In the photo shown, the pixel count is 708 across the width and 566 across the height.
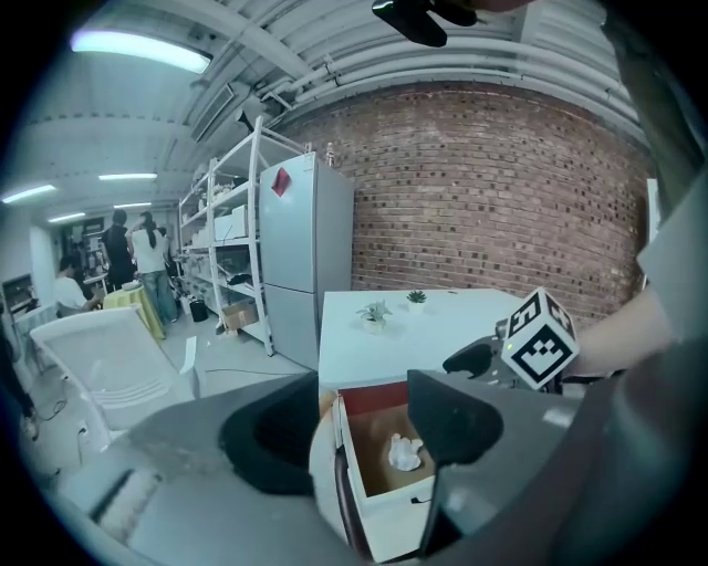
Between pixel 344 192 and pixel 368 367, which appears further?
pixel 344 192

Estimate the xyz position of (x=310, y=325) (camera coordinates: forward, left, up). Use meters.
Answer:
(1.037, 0.294, -0.257)

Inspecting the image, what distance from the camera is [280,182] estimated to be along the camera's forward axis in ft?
2.841

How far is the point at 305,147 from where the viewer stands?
1.264 metres

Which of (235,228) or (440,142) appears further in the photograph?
(235,228)

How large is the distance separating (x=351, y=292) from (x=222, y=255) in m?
1.802

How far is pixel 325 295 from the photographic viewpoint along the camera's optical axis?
773 millimetres

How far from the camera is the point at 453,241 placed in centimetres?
105.7

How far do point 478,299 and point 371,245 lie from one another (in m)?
0.865

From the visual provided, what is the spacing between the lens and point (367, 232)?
131.5 centimetres

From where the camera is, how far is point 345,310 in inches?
24.51

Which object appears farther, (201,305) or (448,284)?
(201,305)

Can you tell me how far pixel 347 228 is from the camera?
1.231m

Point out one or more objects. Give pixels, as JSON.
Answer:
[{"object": "paper", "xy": [405, 451]}, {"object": "drawer", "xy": [387, 520]}]

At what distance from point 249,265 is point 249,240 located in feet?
3.183

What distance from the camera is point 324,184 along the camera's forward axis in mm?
886

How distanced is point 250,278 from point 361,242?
1079mm

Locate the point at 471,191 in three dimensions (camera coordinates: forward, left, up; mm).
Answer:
(913, -787, 642)
